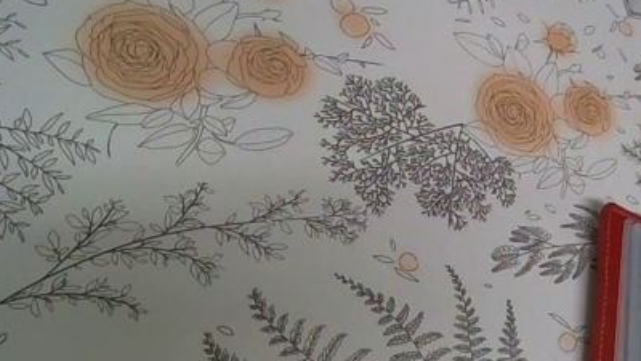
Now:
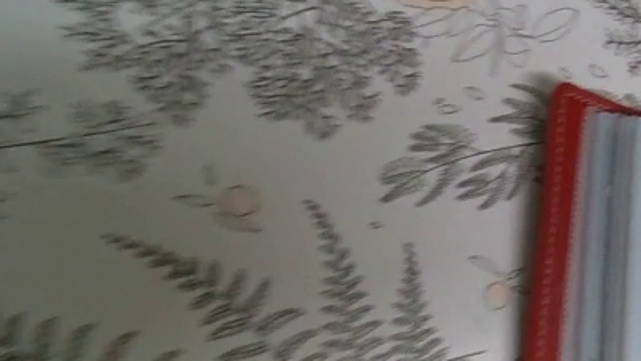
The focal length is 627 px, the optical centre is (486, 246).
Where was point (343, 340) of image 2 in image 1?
[467, 358]
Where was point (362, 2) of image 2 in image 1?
[482, 151]
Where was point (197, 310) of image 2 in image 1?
[381, 325]
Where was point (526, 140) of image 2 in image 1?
[584, 241]
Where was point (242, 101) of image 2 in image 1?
[412, 204]
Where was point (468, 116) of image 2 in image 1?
[546, 222]
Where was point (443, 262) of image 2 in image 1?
[530, 314]
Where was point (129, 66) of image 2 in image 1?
[353, 180]
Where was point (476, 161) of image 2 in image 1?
[552, 251]
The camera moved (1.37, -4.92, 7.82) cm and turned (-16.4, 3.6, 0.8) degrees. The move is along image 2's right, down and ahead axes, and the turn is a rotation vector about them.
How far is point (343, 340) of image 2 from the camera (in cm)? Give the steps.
In image 1: (467, 358)
Lens distortion: small
Corrected for the turn = (467, 358) rotated by (16.4, -3.6, -0.8) degrees = (428, 178)
Shift in y = 178 − 340 = -162 px
Pixels from centre = 178 − 246 = -68 px
Depth = (focal length × move down − pixels from centre × move ahead) ÷ shift = (627 × (-4.92) − (-68) × 7.82) ÷ (-162) = (-3084.84 − (-531.76)) ÷ (-162) = -2553.08 ÷ (-162) = 15.8 cm
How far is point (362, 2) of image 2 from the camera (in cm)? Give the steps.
In image 1: (482, 151)
Lens distortion: small
Corrected for the turn = (482, 151) rotated by (16.4, -3.6, -0.8) degrees = (437, -47)
Shift in x = 437 − 362 = 75 px
Pixels from centre = 437 − 486 = -49 px
Depth = (focal length × move right − pixels from centre × move ahead) ÷ shift = (627 × 1.37 − (-49) × 7.82) ÷ 75 = (858.99 − (-383.18)) ÷ 75 = 1242.17 ÷ 75 = 16.6 cm
